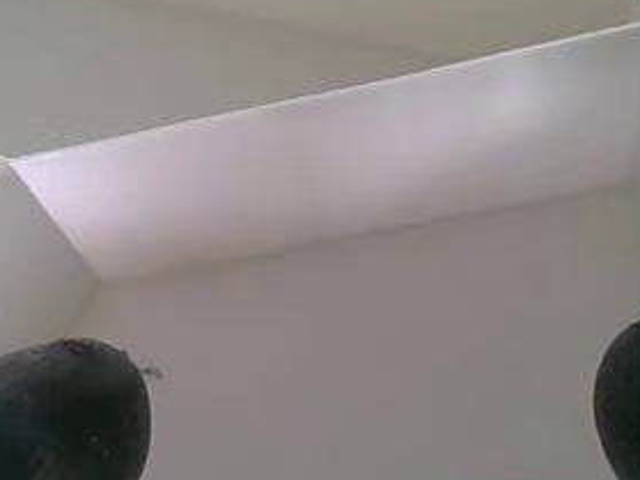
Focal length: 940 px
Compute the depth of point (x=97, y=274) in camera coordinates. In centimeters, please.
Its depth is about 22.8 cm.

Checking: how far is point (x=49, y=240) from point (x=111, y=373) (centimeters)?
Roughly 13.6 cm.

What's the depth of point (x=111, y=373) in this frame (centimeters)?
9.2 cm, roughly.

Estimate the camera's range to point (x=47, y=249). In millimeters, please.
I'd estimate 219 mm.

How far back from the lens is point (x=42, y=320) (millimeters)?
Approximately 213 mm.

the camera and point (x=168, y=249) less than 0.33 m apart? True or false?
True

